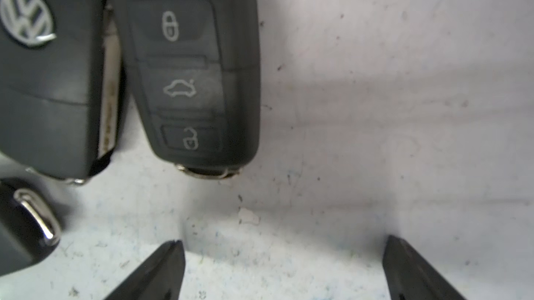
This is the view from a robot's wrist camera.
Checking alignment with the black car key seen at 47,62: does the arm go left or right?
left
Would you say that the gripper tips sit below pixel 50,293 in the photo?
no
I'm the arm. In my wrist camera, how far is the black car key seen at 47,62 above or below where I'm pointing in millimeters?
up by 71
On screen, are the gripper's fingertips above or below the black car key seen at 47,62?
below
